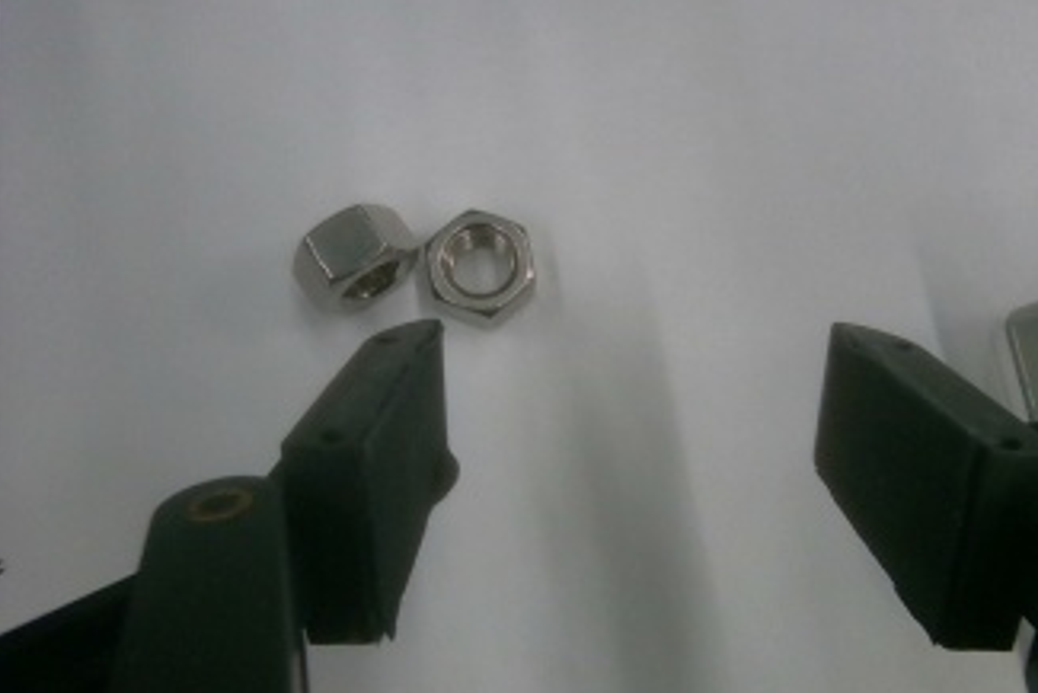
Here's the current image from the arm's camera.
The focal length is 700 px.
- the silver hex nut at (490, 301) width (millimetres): 22
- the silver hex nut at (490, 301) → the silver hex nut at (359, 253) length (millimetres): 26
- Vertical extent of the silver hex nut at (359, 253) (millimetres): 20
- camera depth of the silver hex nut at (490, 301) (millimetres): 136
